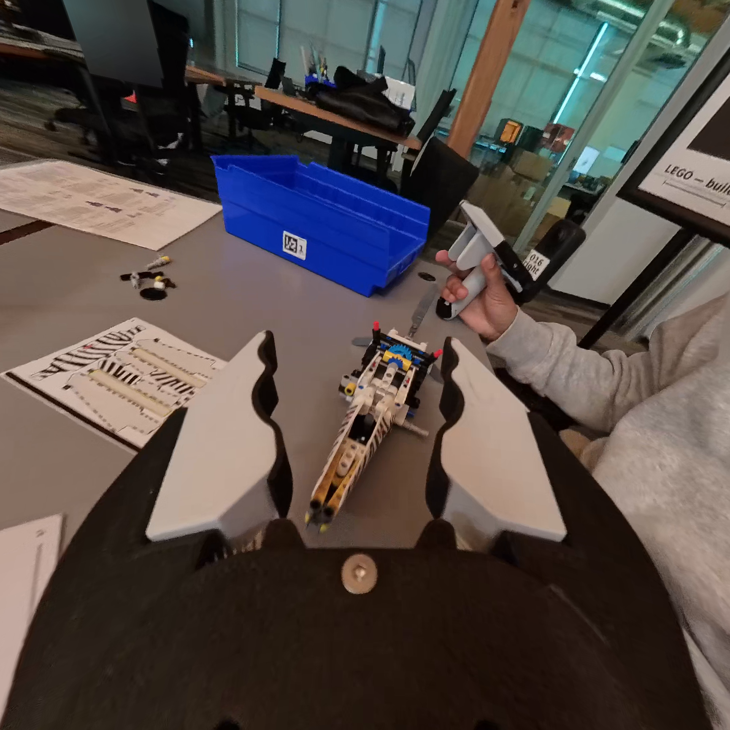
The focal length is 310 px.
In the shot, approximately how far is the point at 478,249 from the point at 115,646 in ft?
1.384

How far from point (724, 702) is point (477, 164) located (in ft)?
18.903

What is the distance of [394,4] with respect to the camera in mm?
4871

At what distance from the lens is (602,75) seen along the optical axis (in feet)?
12.670

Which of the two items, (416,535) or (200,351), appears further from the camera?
(200,351)

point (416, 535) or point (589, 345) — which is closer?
point (416, 535)

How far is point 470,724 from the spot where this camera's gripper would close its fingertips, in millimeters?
130

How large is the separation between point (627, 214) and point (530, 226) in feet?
3.882

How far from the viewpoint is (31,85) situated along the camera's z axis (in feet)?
11.444

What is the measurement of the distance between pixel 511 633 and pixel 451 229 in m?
4.319

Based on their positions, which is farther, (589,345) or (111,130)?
(111,130)

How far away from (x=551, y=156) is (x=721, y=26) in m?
2.112

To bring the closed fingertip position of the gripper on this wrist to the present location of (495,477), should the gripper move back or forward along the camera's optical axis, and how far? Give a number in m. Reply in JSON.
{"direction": "back", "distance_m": 0.082}

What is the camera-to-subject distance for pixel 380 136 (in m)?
1.357

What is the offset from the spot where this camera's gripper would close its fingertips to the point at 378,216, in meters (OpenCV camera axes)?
(0.026, -0.263, 0.420)

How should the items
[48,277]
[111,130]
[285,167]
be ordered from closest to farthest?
[48,277] < [285,167] < [111,130]

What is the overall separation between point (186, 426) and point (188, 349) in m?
0.240

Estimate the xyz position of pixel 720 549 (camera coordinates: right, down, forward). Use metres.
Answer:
(0.252, 0.131, 0.217)

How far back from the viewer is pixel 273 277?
429 millimetres

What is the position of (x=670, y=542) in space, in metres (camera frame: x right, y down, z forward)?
(0.231, 0.134, 0.232)

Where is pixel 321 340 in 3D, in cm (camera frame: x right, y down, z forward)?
(-5.0, -2.9, 35.2)

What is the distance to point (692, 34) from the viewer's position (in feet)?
8.545

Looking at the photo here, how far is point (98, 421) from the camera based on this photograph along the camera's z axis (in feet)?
0.710

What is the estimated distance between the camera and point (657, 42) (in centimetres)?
271.3

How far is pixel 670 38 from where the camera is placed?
2.670 meters

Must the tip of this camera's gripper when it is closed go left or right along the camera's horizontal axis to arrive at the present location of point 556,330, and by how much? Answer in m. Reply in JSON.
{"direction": "right", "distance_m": 0.277}

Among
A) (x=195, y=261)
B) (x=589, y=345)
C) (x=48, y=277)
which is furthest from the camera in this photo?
(x=589, y=345)
